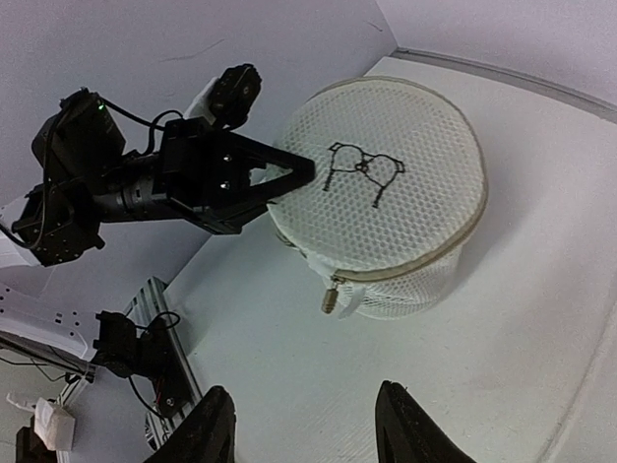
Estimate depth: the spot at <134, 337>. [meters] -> 0.476 m
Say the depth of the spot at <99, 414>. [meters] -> 0.571 m
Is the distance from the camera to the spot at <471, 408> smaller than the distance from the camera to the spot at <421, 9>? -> yes
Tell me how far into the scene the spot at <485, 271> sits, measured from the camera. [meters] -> 0.349 m
